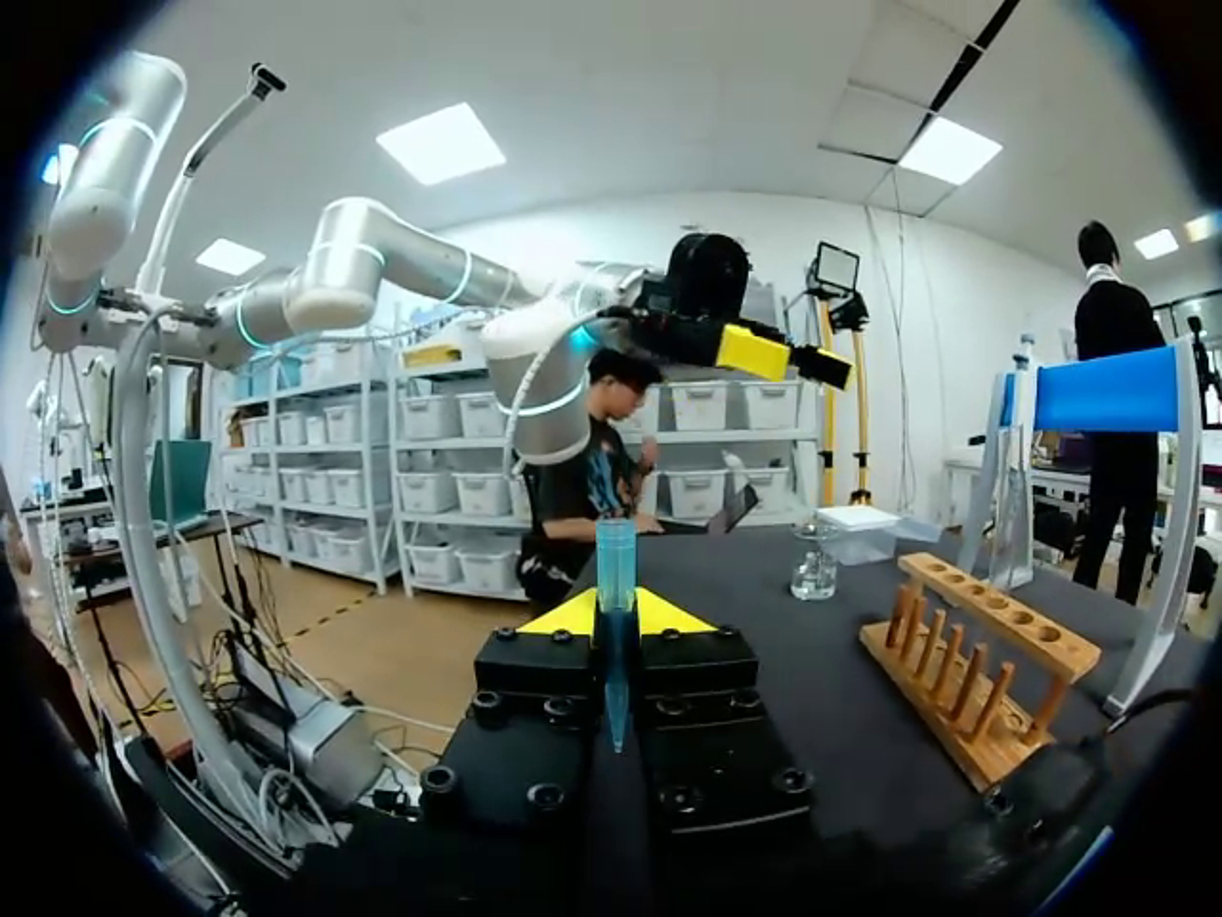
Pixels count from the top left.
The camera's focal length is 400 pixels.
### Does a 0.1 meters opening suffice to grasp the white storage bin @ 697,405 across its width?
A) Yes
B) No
B

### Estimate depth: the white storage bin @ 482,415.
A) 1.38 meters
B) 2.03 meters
B

